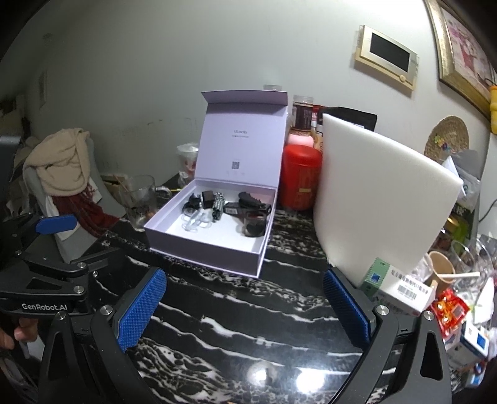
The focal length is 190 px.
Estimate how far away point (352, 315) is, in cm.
7.1
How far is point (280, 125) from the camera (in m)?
0.44
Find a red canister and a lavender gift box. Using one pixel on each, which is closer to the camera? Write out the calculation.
Red canister: pixel (301, 163), depth ~ 41.2 cm
Lavender gift box: pixel (242, 139), depth ~ 46.6 cm
Comparison: 41.2 < 46.6
Answer: red canister
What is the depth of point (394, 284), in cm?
19.1
